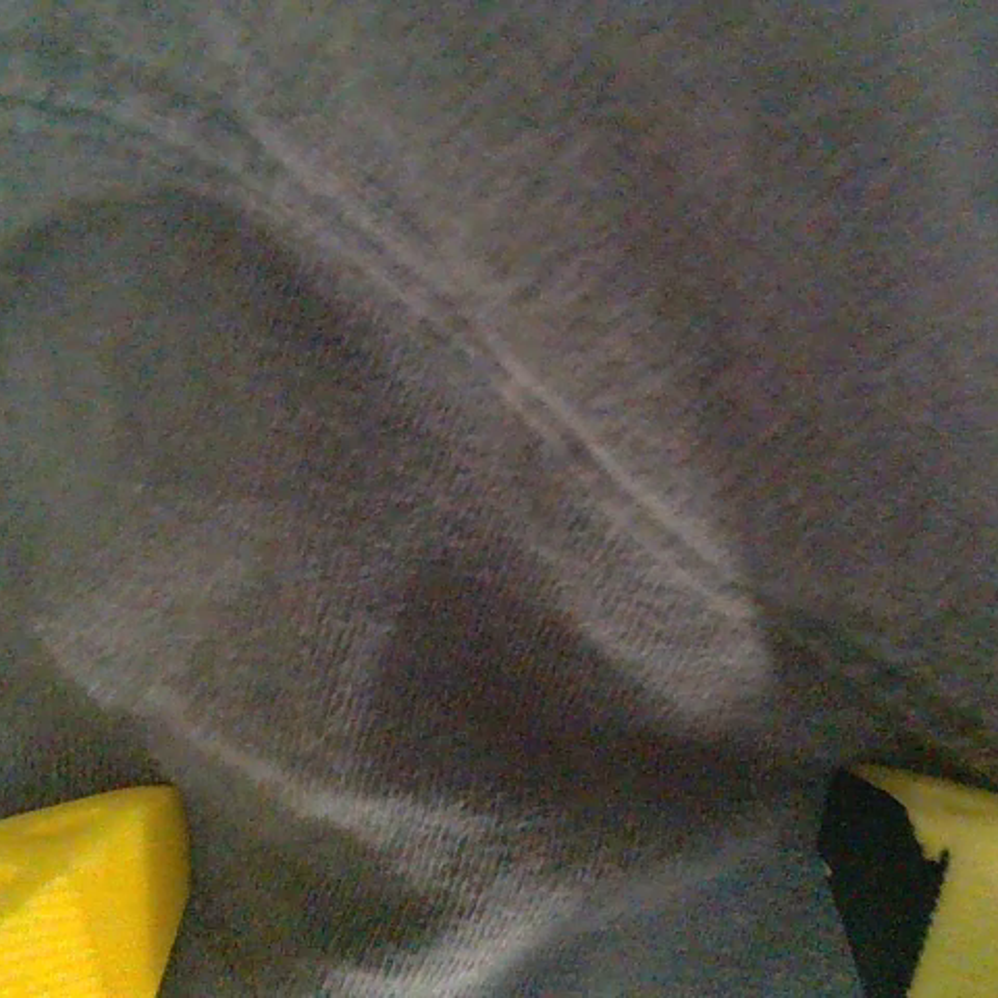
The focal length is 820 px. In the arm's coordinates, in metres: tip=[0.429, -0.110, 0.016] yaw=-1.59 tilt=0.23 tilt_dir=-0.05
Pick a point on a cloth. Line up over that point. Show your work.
Cloth: pixel (477, 441)
Where the gripper would land: (507, 794)
Offset right in the image ≈ -0.003 m
Offset up in the image ≈ 0.041 m
Image right, in the arm's axes = (cos(yaw), sin(yaw)) = (cos(-1.59), sin(-1.59)) = (-0.019, -1.000)
Image up, in the arm's axes = (-sin(yaw), cos(yaw)) = (1.000, -0.019)
Move = offset right · image right + offset up · image up = -0.003 · (-0.019, -1.000) + 0.041 · (1.000, -0.019) = (0.041, 0.002) m
Goal = tip + move = (0.429, -0.110) + (0.041, 0.002) = (0.470, -0.108) m
Distance to move = √(0.041² + 0.002²) = 0.041 m
Lined up before the move (within 0.02 m)? 0.041 ≥ 0.02, so no
